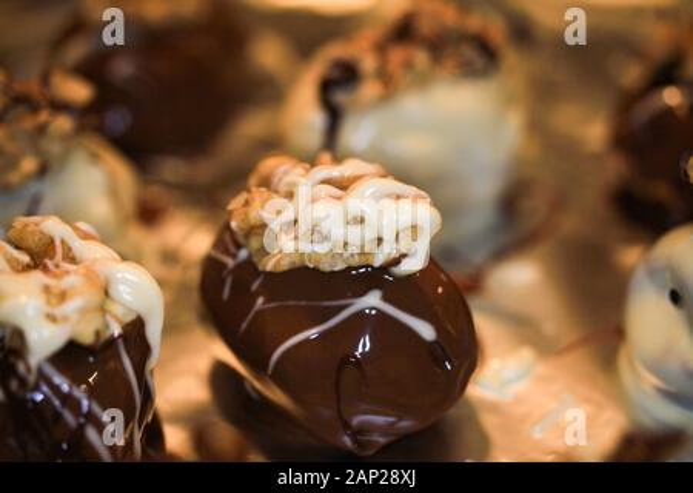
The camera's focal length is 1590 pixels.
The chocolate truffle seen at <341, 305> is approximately 1.2 in in width.
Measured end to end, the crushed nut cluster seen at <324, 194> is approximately 1.0 in.
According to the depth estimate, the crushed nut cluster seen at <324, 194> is 7.5 in from the camera.
